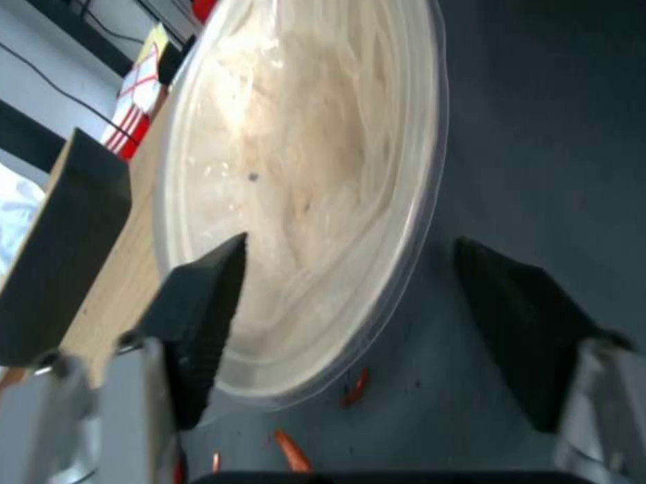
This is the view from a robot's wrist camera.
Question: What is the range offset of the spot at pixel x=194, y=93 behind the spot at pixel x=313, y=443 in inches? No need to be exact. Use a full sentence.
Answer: The spot at pixel x=194, y=93 is more remote from the camera than the spot at pixel x=313, y=443 by 2 inches.

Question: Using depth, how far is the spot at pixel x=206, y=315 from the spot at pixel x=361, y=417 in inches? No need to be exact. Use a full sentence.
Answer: The Euclidean distance from the spot at pixel x=206, y=315 to the spot at pixel x=361, y=417 measures 3 inches.

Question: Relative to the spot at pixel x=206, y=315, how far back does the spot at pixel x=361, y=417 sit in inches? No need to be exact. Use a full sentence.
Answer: The distance from the camera to the spot at pixel x=361, y=417 minus the distance to the spot at pixel x=206, y=315 comes out to 2 inches.

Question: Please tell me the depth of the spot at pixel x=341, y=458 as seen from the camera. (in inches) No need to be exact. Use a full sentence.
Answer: In this image, the depth of the spot at pixel x=341, y=458 is roughly 6 inches.

